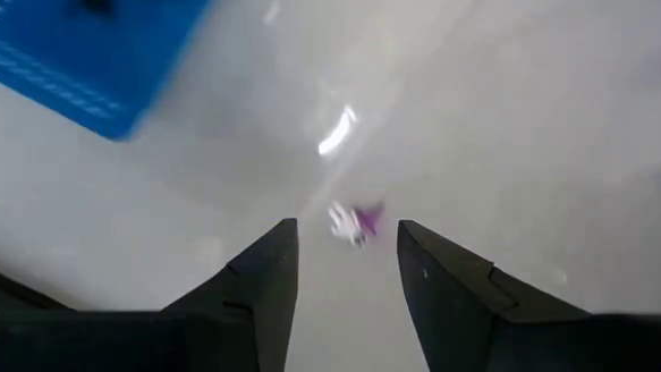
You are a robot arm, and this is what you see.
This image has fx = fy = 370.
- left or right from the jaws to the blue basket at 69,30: left
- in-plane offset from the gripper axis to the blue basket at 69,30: left: 15.4 cm, then up: 6.0 cm
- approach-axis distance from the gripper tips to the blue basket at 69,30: 13.0 cm
